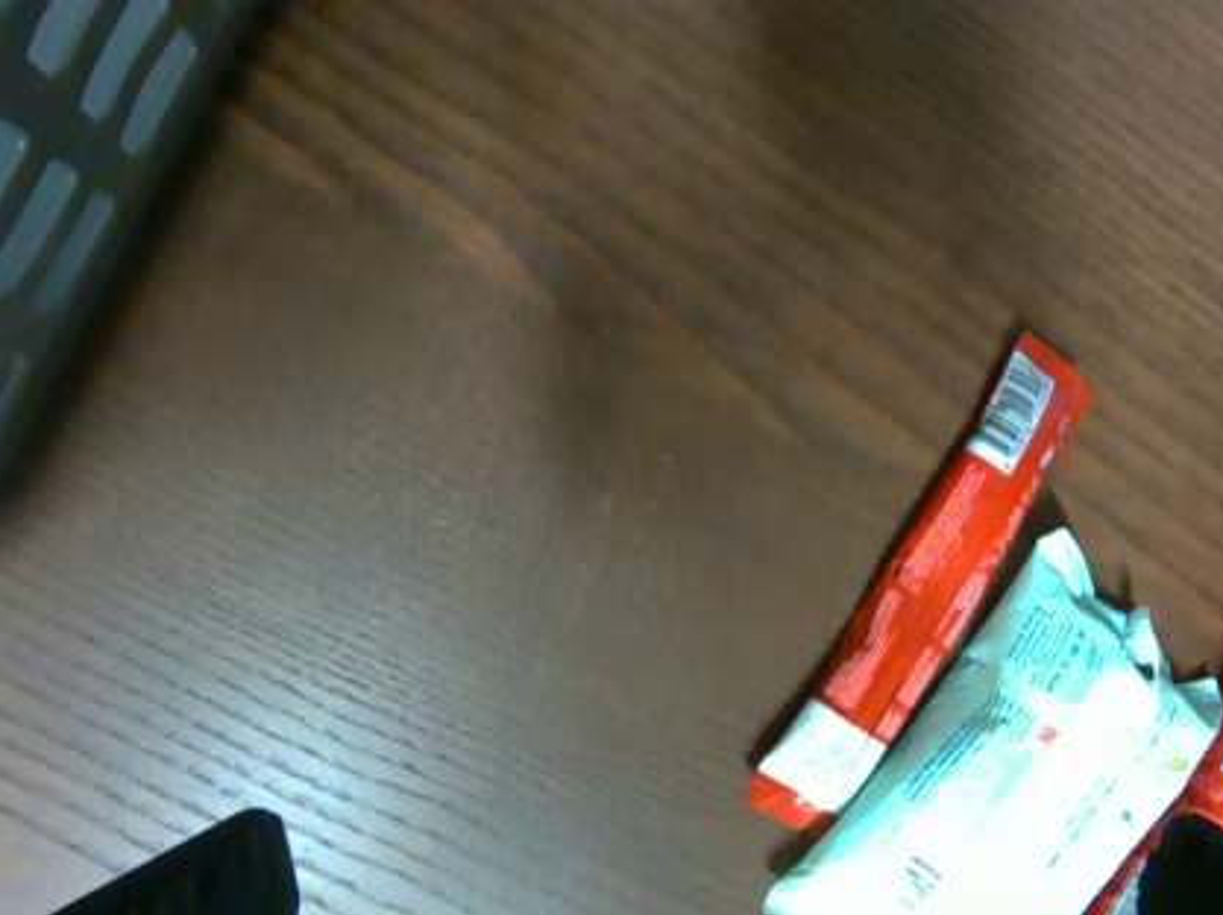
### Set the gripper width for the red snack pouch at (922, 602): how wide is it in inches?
Maybe 1.1 inches.

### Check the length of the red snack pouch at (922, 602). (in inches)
It comes to about 6.0 inches.

